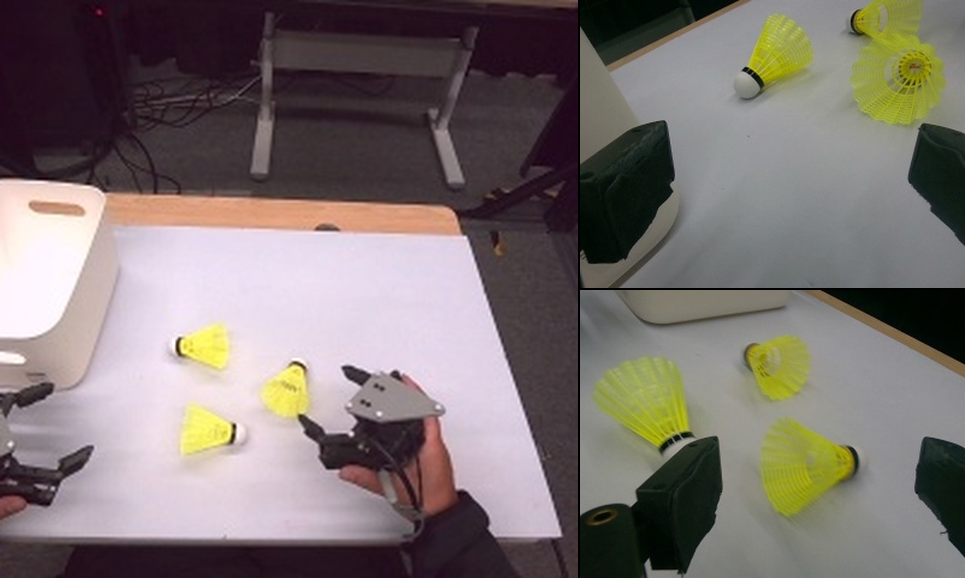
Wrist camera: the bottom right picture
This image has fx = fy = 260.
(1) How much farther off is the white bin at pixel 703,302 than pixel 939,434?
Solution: approx. 3.5 inches
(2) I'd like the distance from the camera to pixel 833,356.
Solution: approx. 13.8 inches
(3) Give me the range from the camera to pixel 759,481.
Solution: approx. 8.0 inches
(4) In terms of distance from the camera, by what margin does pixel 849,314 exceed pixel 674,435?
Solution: approx. 12.3 inches
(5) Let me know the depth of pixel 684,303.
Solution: approx. 13.4 inches
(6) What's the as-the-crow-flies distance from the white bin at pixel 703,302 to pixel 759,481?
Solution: approx. 10.7 inches
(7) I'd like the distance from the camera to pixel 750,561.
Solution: approx. 6.4 inches
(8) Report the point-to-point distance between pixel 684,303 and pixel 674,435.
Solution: approx. 9.0 inches
